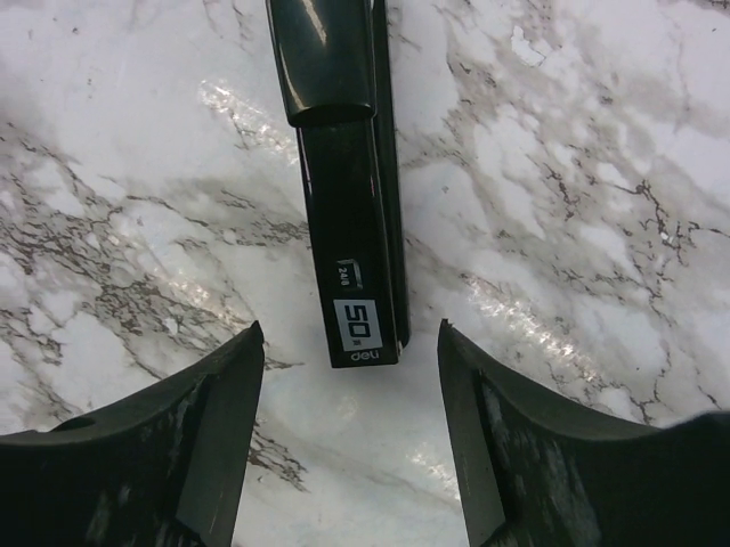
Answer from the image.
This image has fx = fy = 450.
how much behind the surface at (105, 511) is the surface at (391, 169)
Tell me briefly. Around 10.3 cm, I think.
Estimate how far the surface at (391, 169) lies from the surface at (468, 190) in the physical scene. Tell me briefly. It's about 3.3 cm.
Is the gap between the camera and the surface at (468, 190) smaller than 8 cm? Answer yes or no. no
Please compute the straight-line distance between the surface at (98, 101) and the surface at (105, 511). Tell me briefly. 17.5 cm or so.
